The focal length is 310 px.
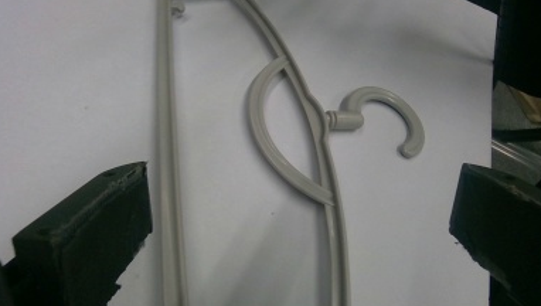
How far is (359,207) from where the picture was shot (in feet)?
0.62

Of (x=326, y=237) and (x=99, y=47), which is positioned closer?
(x=326, y=237)

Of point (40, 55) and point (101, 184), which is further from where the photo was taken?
point (40, 55)

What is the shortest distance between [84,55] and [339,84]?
186 mm

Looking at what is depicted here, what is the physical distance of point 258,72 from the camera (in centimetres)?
23.5

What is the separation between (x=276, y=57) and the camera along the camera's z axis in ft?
0.81

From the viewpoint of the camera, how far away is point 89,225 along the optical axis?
0.207 ft

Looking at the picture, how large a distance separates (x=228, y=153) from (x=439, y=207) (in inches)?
5.61

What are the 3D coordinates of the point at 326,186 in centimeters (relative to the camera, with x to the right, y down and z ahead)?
(3.5, 2.1, 19.0)

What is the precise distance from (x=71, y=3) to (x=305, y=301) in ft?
0.86

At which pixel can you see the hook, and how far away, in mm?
(408,112), 243 mm

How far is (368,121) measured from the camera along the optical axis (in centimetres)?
23.2

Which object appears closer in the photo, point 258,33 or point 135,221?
point 135,221

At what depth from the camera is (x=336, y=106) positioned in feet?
0.76

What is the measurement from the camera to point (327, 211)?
18.0 cm

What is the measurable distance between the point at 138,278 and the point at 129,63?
0.471 ft

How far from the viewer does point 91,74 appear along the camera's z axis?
0.652 ft

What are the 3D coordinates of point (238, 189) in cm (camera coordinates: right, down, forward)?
(-1.8, 2.1, 17.7)
